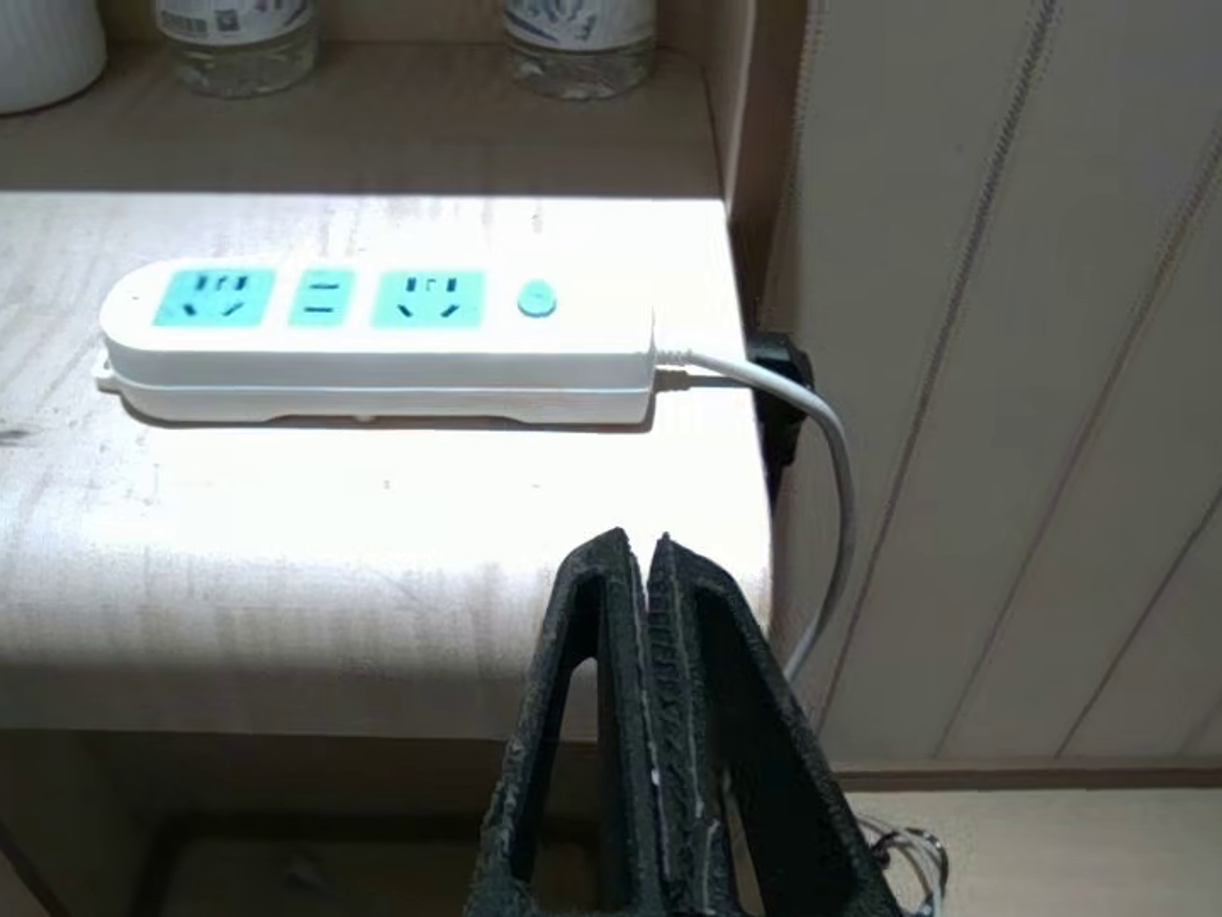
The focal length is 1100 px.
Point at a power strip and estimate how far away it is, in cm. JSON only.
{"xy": [252, 342], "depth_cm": 31.1}
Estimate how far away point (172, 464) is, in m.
0.31
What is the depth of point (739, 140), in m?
0.39
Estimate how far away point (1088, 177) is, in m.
0.64
